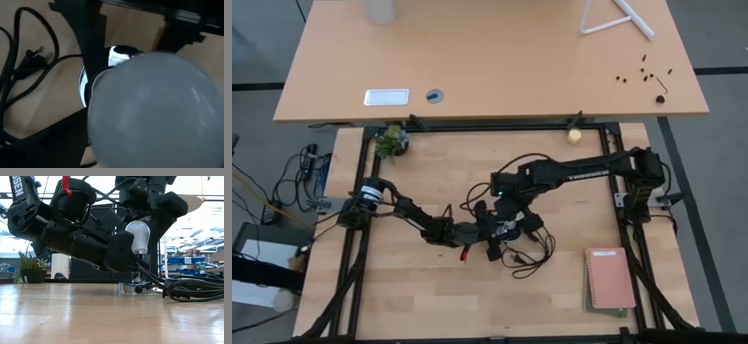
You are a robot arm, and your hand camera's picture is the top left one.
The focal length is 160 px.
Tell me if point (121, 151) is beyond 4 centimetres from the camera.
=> yes
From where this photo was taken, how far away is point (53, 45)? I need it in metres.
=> 0.208 metres
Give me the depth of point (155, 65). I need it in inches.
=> 2.8 inches
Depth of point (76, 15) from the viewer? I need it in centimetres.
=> 11.5 centimetres
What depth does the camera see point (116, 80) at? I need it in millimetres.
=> 75 millimetres
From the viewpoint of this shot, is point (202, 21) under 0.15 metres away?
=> yes
